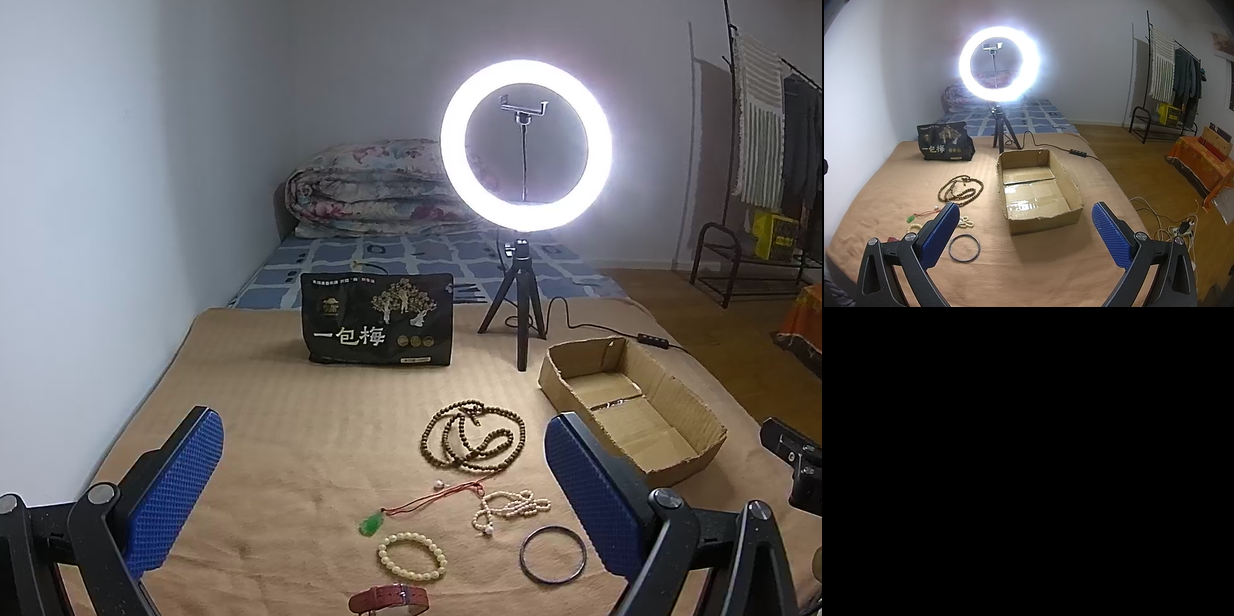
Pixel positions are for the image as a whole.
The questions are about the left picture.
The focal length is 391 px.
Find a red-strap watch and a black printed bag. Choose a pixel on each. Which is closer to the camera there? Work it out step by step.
Red-strap watch: at (389, 602), depth ≈ 22.8 cm
Black printed bag: at (378, 318), depth ≈ 59.2 cm
Depths: 22.8 < 59.2
Closer to the camera: red-strap watch
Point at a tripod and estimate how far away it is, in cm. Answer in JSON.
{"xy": [525, 150], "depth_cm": 50.1}
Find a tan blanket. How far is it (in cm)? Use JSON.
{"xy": [278, 410], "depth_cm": 51.0}
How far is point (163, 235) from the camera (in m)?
0.600
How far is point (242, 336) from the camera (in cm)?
69.2
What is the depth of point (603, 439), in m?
0.354
